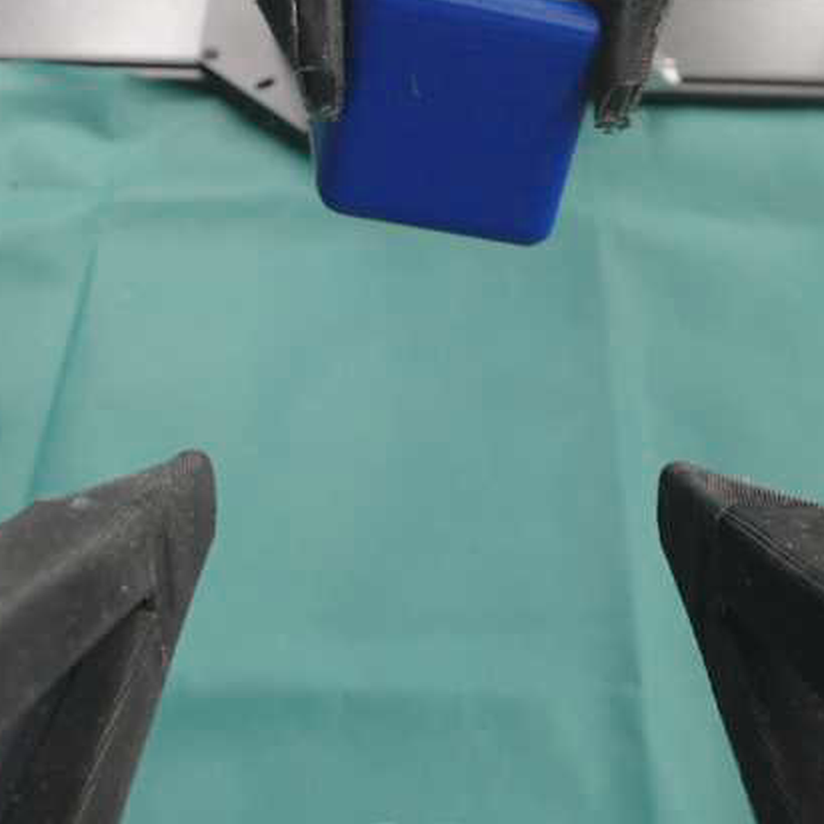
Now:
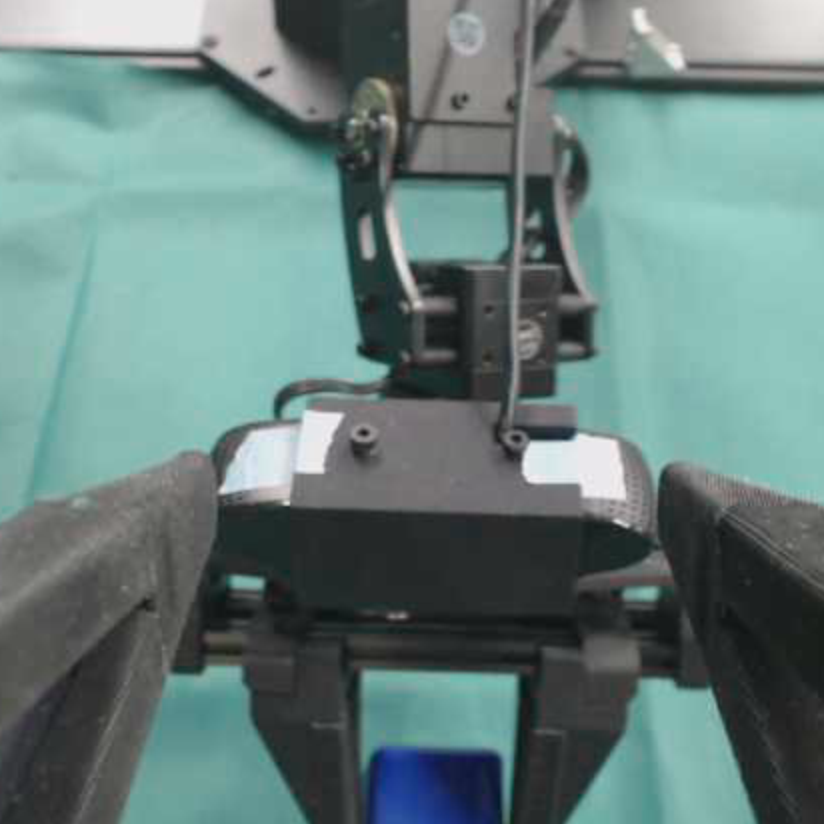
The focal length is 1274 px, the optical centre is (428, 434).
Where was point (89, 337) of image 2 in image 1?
[89, 342]
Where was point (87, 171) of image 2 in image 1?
[88, 179]
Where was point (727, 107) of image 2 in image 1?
[721, 120]
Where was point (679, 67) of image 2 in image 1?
[674, 81]
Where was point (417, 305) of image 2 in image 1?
moved
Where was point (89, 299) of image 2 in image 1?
[89, 305]
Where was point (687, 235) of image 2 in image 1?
[682, 245]
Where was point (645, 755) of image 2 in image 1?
[639, 756]
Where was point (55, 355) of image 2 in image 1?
[55, 360]
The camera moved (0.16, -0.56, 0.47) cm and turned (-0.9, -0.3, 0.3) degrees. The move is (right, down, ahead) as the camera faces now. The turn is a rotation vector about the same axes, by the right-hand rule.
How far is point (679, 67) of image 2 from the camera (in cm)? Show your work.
Same point in image 1: (674, 81)
Lens distortion: small
With the camera's turn undone = (674, 81) rotated by (0.9, 0.3, -0.3) degrees = (680, 58)
Shift in y = 58 - 67 = -9 px, too small to triangulate
Depth by eye ≈ 65.6 cm
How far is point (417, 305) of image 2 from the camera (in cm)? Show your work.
Same point in image 1: it moved, so can't triangulate
Depth by eye ≈ 30.1 cm
